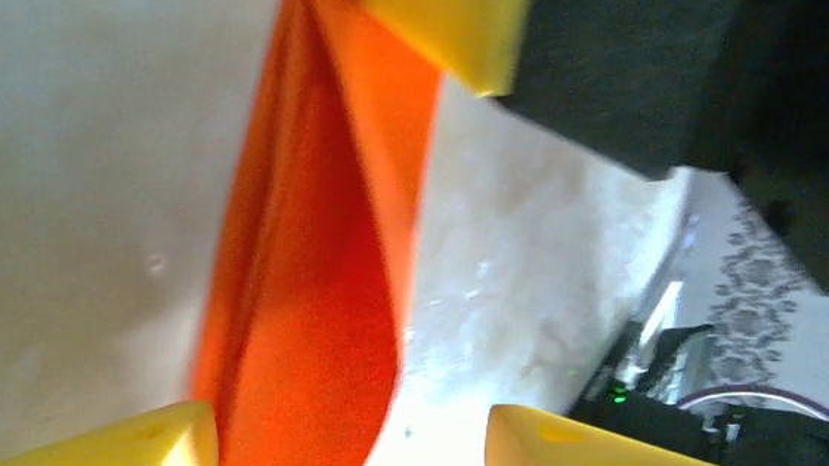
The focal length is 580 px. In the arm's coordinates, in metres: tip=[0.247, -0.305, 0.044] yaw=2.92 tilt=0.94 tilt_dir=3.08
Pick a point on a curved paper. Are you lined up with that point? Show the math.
Curved paper: at (328, 348)
Spot straight below the gripper: (230, 370)
Gap right in the picture: about 0.022 m
Gap up in the picture: about -0.004 m
Picture right, in the arm's axes = (cos(yaw), sin(yaw)) = (cos(2.92), sin(2.92)) = (-0.976, 0.220)
Picture up, in the arm's axes = (-sin(yaw), cos(yaw)) = (-0.220, -0.976)
Move = gap right * picture right + gap up * picture up = 0.022 * (-0.976, 0.220) + (-0.004) * (-0.220, -0.976) = (-0.021, 0.009) m
Goal = tip + move = (0.247, -0.305) + (-0.021, 0.009) = (0.226, -0.296) m
Distance to move = sqrt((-0.021)^2 + 0.009^2) = 0.023 m
Lined up (within 0.02 m)? 0.023 >= 0.02, so no
